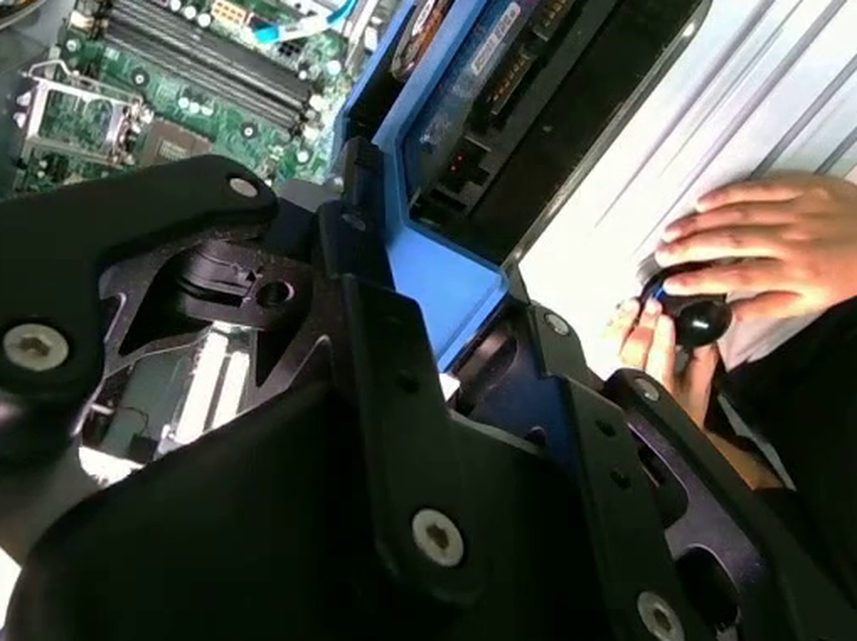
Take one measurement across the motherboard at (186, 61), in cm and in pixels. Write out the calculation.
True size ≈ 19.0 cm
Endpoints: (32, 66), (344, 57)
Apparent size = √((344 − 32)² + (66 − 57)²) = 312 px
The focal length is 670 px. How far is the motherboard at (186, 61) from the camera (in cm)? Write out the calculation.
Distance = focal length × true size ÷ apparent size = 670 × 19.0 ÷ 312 = 40.8 cm
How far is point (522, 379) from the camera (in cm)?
11.7
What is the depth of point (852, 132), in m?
0.46
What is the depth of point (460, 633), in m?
0.06
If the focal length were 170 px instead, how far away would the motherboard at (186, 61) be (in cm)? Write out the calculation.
Distance = focal length × true size ÷ apparent size = 170 × 19.0 ÷ 312 = 10.4 cm
